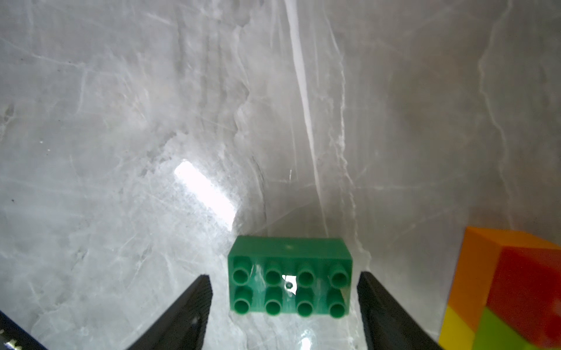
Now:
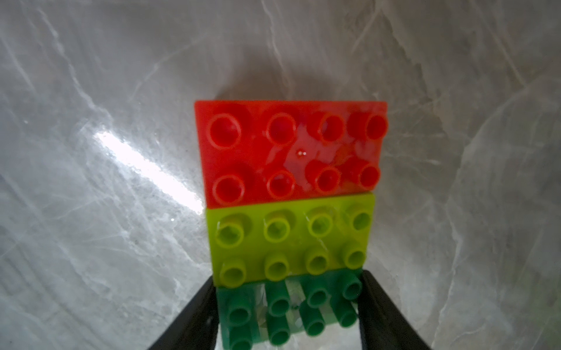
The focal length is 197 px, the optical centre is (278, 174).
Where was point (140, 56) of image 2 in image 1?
[404, 219]
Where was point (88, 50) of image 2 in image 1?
[371, 216]
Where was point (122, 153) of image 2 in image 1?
hidden
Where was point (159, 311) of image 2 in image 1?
out of view
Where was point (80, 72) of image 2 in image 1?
[361, 229]
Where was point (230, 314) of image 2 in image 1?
moved
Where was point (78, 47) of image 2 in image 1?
[365, 214]
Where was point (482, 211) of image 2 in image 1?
out of view
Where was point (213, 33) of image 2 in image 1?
[461, 205]
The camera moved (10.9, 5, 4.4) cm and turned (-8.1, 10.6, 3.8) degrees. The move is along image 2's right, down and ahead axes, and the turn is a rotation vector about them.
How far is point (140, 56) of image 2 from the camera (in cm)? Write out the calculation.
Match in image 1: (404, 219)
Lens distortion: small, but non-square pixels can throw off triangulation
Estimated depth ≈ 8.3 cm
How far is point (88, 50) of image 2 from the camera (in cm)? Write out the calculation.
Match in image 1: (371, 216)
Lens distortion: small, but non-square pixels can throw off triangulation
Estimated depth ≈ 7.9 cm
